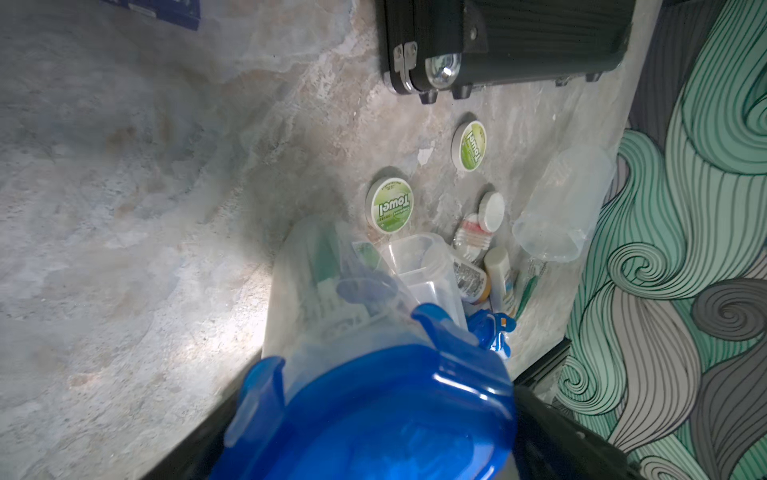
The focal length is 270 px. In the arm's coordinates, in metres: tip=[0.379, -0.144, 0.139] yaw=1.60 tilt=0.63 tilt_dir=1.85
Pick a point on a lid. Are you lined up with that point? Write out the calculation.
Lid: pixel (491, 205)
Going straight down, the gripper lands at: (275, 272)
Gap right in the picture ≈ 0.247 m
Gap up in the picture ≈ 0.019 m
Picture right, in the arm's axes = (cos(yaw), sin(yaw)) = (cos(1.60), sin(1.60)) = (-0.029, 1.000)
Picture up, in the arm's axes = (-sin(yaw), cos(yaw)) = (-1.000, -0.029)
Move = gap right · picture right + gap up · picture up = 0.247 · (-0.029, 1.000) + 0.019 · (-1.000, -0.029) = (-0.026, 0.246) m
Goal = tip + move = (0.379, -0.144) + (-0.026, 0.246) = (0.353, 0.102) m
Length of the move = √((-0.026)² + 0.246²) = 0.247 m
Lined up (within 0.02 m)? 0.247 ≥ 0.02, so no
